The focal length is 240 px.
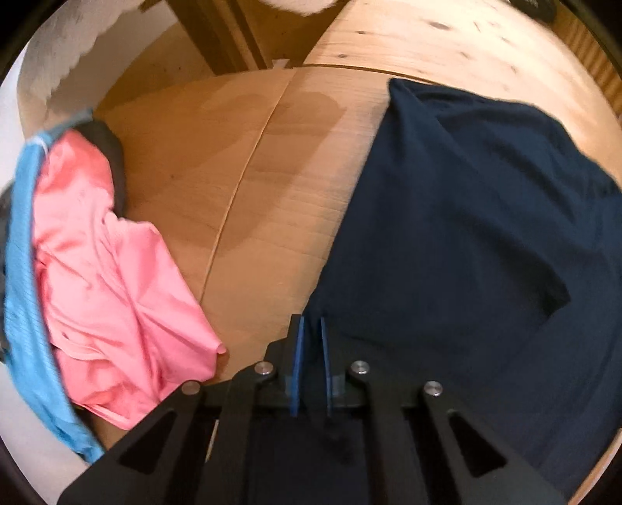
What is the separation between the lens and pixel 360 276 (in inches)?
4.51

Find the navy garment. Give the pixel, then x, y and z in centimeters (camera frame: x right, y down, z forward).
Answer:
[466,232], at (8.6, -1.4, 11.0)

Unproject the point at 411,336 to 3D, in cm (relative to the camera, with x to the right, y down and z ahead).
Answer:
(5.0, 3.8, 10.5)

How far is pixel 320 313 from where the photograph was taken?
11.4 centimetres

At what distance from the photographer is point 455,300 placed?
0.341 feet

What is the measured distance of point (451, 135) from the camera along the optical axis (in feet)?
0.409

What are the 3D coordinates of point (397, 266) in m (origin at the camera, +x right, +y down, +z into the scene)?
(0.043, 0.004, 0.112)

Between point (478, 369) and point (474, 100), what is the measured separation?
0.190 m

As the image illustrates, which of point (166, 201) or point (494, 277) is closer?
point (494, 277)

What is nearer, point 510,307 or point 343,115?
point 510,307

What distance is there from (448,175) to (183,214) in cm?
17.8

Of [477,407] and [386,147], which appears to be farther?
[386,147]

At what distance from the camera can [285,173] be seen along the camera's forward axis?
5.74 inches

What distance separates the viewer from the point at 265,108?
0.163 meters

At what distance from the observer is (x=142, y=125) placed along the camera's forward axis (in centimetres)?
20.2

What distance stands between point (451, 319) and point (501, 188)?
89 millimetres

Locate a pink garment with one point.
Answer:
[116, 280]

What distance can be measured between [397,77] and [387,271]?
0.557ft

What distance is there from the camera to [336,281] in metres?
0.116
